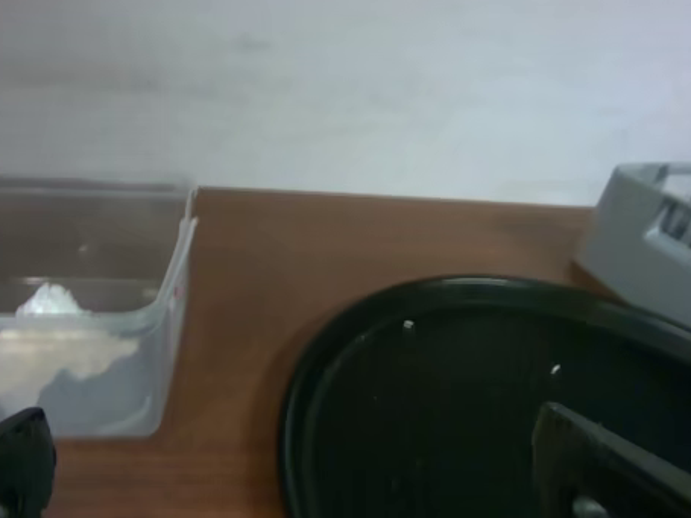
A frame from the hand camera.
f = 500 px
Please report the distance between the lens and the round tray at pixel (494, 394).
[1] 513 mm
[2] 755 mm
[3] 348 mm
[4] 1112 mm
[3] 348 mm
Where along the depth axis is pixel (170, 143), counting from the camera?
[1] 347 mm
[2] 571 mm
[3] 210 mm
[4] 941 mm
[2] 571 mm
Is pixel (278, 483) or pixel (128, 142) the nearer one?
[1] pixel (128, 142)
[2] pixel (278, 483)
[2] pixel (278, 483)
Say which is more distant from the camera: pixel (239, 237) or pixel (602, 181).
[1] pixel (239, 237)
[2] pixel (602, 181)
[2] pixel (602, 181)
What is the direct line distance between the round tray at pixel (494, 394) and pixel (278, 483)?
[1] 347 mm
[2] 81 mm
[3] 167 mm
[3] 167 mm
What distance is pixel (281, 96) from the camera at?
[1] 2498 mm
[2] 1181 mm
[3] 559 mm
[3] 559 mm
